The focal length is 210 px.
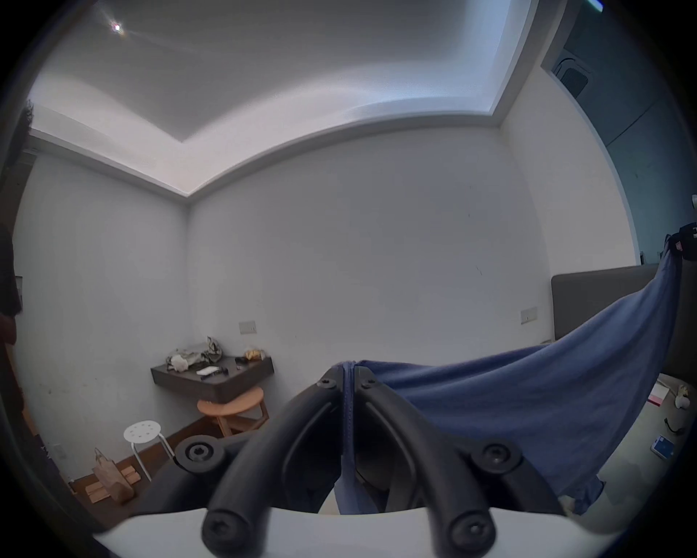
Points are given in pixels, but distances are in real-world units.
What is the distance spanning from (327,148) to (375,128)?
429mm

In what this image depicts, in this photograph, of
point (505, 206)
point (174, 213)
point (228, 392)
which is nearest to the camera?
point (228, 392)

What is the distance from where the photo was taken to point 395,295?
1333 millimetres

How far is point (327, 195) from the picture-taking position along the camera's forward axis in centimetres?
145.2

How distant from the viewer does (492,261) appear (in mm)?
1210

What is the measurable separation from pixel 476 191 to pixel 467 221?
26.7cm

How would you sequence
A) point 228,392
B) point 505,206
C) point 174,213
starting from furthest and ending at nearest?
point 174,213 > point 505,206 > point 228,392

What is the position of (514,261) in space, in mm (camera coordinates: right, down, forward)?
(1191, -136, 1171)

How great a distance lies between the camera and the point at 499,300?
1.188 m

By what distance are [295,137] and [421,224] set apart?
120.1 centimetres

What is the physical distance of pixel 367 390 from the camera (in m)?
0.082

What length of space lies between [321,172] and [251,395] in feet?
5.442

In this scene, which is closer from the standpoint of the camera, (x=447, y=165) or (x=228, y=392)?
(x=228, y=392)

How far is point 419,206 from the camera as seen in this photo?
132.3 centimetres

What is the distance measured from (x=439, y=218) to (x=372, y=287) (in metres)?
0.674

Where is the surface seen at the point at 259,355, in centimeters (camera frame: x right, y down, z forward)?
(-67.6, 57.3, 140.2)

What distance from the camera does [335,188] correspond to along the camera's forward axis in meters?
1.442

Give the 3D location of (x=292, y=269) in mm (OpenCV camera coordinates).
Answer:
(-414, -77, 1479)

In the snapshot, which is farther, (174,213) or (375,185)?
(174,213)

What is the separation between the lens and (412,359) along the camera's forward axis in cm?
129.0

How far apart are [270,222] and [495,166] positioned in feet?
6.174

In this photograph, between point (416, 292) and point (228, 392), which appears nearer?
point (228, 392)

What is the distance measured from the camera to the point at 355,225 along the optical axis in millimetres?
1402
